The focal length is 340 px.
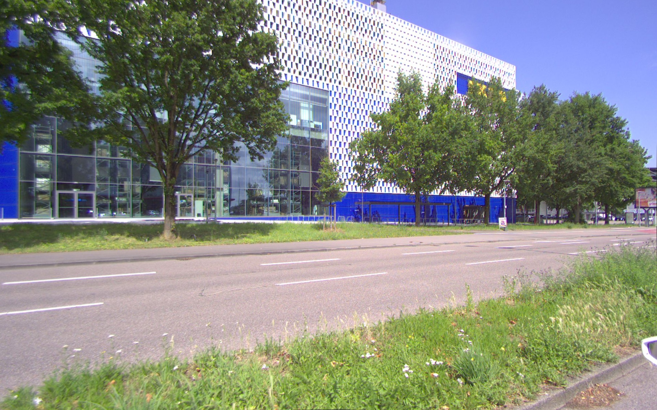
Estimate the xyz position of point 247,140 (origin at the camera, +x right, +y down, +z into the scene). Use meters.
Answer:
(-4.80, -3.71, 19.40)

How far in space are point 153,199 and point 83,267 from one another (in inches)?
944

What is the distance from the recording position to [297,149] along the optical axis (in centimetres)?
5102

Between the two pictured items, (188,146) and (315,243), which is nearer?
(315,243)

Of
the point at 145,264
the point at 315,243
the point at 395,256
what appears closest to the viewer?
the point at 145,264

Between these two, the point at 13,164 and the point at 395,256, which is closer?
the point at 395,256

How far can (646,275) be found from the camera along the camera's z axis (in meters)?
5.84

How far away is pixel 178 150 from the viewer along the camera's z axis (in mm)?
18312

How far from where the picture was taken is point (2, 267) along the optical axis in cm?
993

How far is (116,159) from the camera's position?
3017cm

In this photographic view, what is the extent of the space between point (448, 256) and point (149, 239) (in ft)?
46.9

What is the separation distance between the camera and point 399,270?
855 centimetres

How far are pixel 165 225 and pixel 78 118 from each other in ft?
20.4

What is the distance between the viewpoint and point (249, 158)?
19.2m

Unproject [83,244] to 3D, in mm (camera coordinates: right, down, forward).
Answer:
(-10456, 1504, 14220)

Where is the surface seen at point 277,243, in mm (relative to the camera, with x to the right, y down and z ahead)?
(-2611, 1686, 16250)

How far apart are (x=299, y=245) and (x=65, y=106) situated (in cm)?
1295

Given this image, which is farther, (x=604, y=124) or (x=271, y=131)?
(x=604, y=124)

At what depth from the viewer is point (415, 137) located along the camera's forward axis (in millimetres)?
28575

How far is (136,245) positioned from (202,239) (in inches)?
130

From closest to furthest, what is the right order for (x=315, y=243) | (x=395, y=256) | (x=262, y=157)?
(x=395, y=256) → (x=315, y=243) → (x=262, y=157)

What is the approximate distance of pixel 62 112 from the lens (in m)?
15.9

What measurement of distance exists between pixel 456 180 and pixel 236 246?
90.8ft
